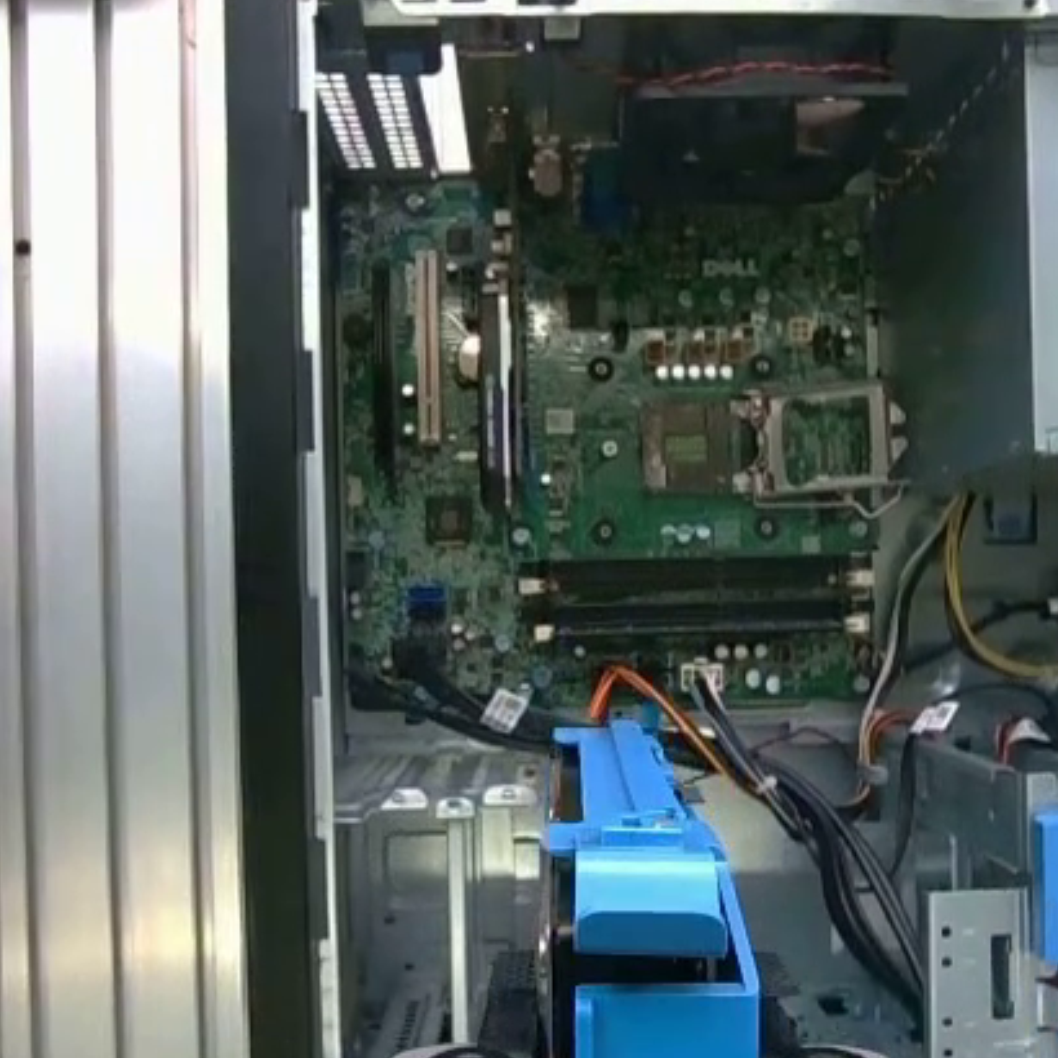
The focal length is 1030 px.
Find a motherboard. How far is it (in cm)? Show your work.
Pixel: (625, 445)
Edges: (341, 440), (893, 426)
Span in the image = sqrt((893 - 341)**2 + (440 - 426)**2) = 552 px
Physical span ~ 24.8 cm
Depth = focal length * physical span / span in the image = 1030 * 24.8 / 552 = 46.3 cm
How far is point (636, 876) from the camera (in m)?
0.127
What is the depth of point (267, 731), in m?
0.312
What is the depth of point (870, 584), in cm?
45.8
